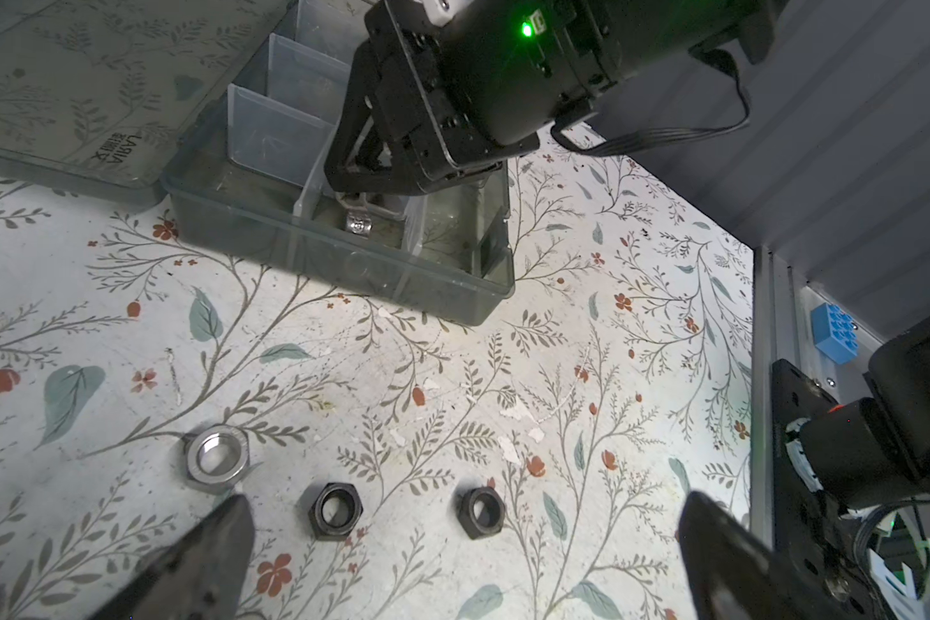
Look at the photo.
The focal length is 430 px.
[INFO] forward gap from the gripper tips along the approach axis to the silver nut at column 216, row 454: 3.0 inches
[INFO] the silver nut at column 216, row 454 left/right from fingers: Left 4.3 inches
